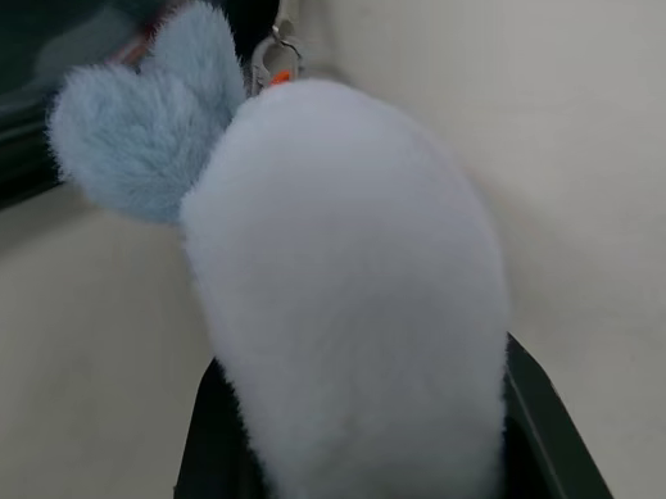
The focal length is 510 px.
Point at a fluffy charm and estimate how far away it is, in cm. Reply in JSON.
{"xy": [344, 253], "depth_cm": 5.8}
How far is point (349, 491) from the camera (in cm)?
5.7
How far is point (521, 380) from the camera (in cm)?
6.8
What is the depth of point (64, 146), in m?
0.07
